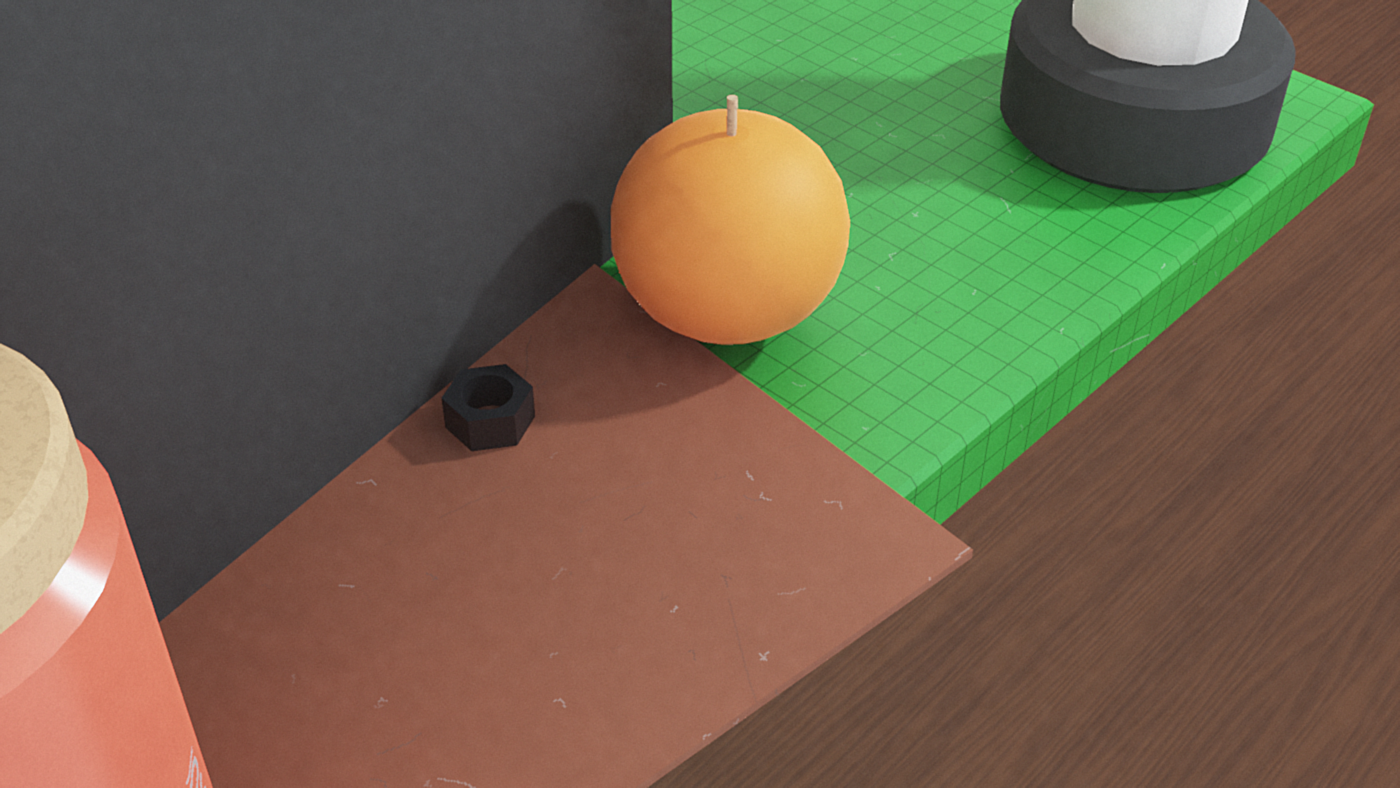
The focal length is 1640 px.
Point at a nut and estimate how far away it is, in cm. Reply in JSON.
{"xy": [488, 393], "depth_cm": 40.6}
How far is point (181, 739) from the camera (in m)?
0.268
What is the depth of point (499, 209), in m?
0.403
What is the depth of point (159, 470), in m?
0.337
